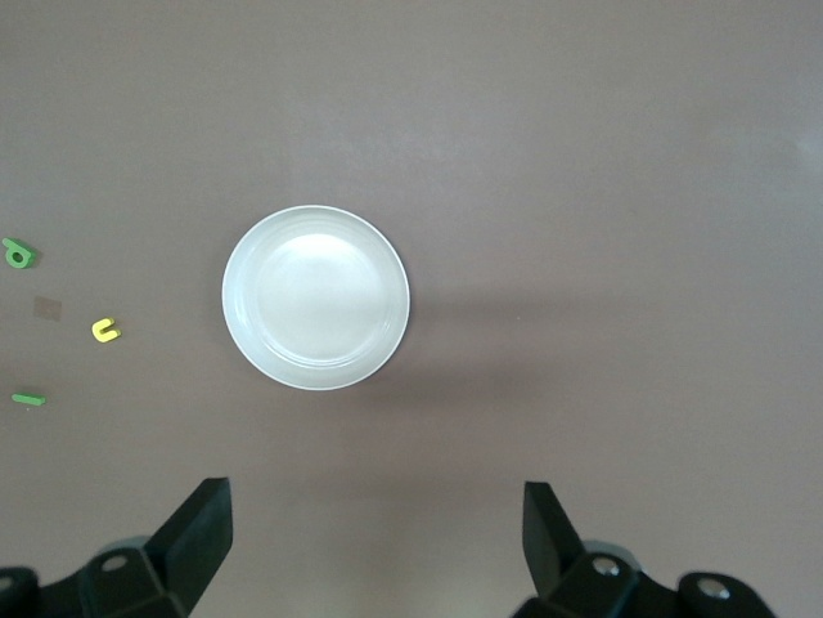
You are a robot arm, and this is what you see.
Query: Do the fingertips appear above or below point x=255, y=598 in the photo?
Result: The fingertips appear above point x=255, y=598 in the photo.
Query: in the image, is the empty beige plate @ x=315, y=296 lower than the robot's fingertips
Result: No.
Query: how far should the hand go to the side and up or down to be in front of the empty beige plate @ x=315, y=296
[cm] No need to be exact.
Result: Move 9 cm left and 3 cm up to align with the empty beige plate @ x=315, y=296.
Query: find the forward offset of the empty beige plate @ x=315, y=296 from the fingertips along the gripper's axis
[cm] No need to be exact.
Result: 39 cm more.
